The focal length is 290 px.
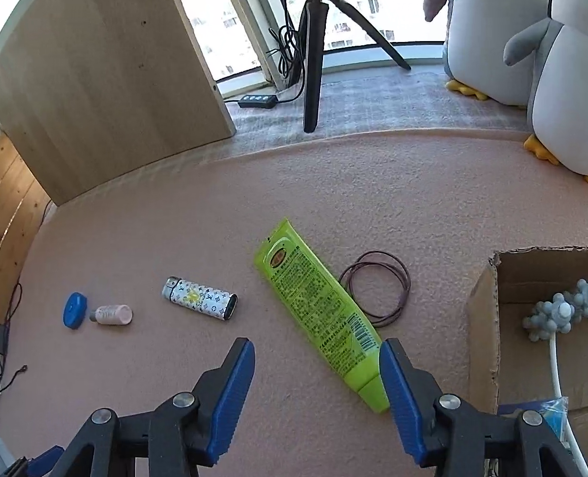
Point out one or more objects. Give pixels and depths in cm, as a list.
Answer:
- green tube (321,310): 18.7 cm
- box (494,319): 10.5 cm
- worktop (172,205): 34.0 cm

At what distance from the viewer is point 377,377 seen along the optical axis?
0.145 m

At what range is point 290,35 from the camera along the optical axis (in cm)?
31.9

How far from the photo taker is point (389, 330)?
0.594 feet

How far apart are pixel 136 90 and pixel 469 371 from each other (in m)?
0.485

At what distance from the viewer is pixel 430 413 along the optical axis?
0.063m

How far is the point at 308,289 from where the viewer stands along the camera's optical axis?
0.196 m

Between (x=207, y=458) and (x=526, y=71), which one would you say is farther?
(x=526, y=71)

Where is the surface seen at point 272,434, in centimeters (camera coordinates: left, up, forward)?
(1.7, -13.3, 16.7)

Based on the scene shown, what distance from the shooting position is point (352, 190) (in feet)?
0.842

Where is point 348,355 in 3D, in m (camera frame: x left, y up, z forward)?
(-0.032, -0.069, 0.162)

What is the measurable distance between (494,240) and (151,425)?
0.237 metres

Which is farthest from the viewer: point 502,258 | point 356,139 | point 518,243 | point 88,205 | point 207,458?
point 88,205

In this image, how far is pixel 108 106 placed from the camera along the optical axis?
35.4 centimetres

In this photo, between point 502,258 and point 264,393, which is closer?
point 502,258

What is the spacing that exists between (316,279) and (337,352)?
0.051 m

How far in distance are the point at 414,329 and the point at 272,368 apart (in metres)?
0.104

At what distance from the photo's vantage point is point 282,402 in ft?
0.583
